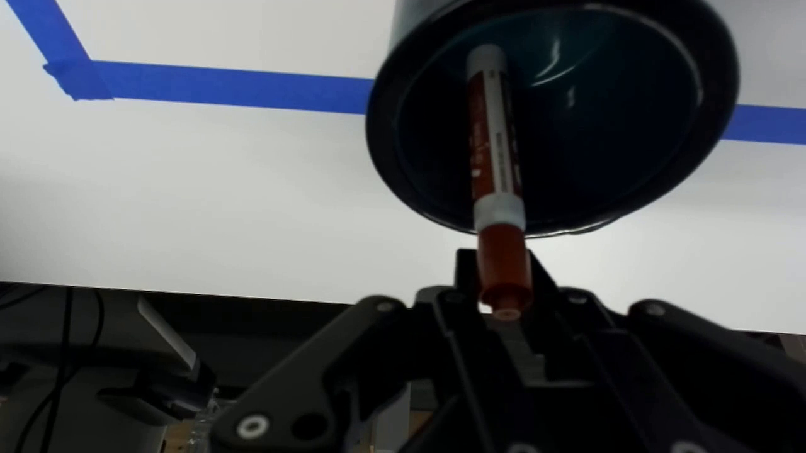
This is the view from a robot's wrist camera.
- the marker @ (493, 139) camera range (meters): 0.15
